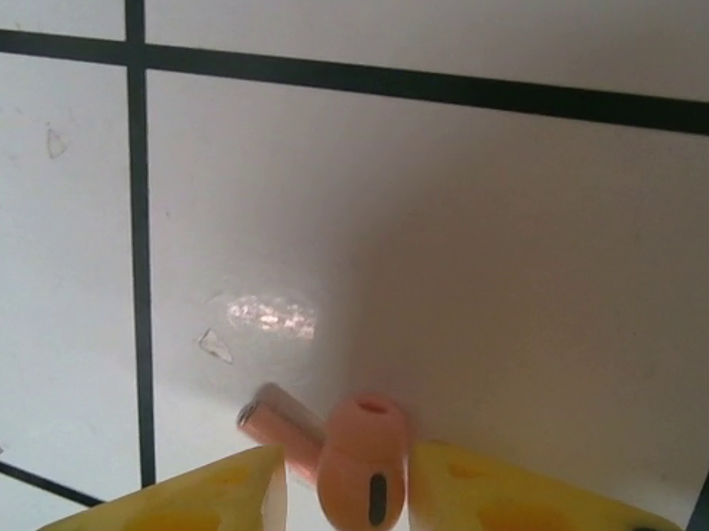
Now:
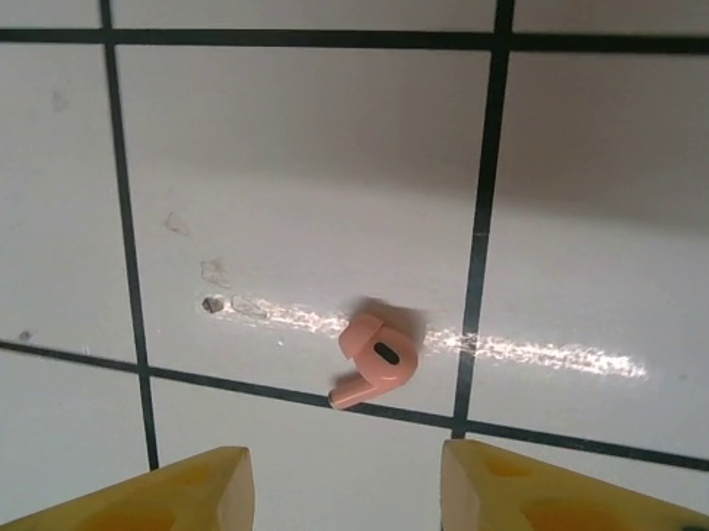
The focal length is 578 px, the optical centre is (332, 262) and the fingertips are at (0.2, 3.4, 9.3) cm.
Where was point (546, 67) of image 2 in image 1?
out of view
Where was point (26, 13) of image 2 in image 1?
[15, 9]
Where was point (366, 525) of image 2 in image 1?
out of view
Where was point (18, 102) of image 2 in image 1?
out of view
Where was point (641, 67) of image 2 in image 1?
out of view
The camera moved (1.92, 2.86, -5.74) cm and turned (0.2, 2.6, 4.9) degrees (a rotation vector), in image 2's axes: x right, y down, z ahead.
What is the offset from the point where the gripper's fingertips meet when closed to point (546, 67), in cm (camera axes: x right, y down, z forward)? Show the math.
Same point in image 1: out of view, so can't triangulate
Depth by eye ~ 12.6 cm
Right of the camera = (x - centre x) * depth / focal length = (546 - 332) * 12.6 / 578 = 4.7 cm
Down from the camera = (y - centre y) * depth / focal length = (67 - 262) * 12.6 / 578 = -4.3 cm
Offset = (right, down, depth) - fingertips = (4.7, -4.3, 12.6) - (0.2, 3.4, 9.3) = (4.5, -7.7, 3.3) cm
If I closed now, would that point be between the fingertips? no
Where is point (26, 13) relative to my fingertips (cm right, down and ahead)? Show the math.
Same point in image 1: (15, 9)
Lens distortion: small
Corrected for the turn = (15, 9) rotated by (-0.2, -2.6, -4.9) degrees = (-41, 34)
Disparity in x = -41 - 26 = -67 px
Pixels from centre = -41 - 332 = -373 px
Depth = (focal length * move right - pixels from centre * move ahead) / disparity = (578 * 1.92 - (-373) * (-5.74)) / (-67) = (1109.76 - 2141.02) / (-67) = -1031.26 / (-67) = 15.4 cm
Right of the camera = (x - centre x) * depth / focal length = (26 - 332) * 15.4 / 578 = -8.2 cm
Down from the camera = (y - centre y) * depth / focal length = (13 - 262) * 15.4 / 578 = -6.6 cm
Offset = (right, down, depth) - fingertips = (-8.2, -6.6, 15.4) - (0.2, 3.4, 9.3) = (-8.4, -10.0, 6.1) cm
If I closed now, would that point be between the fingertips? no
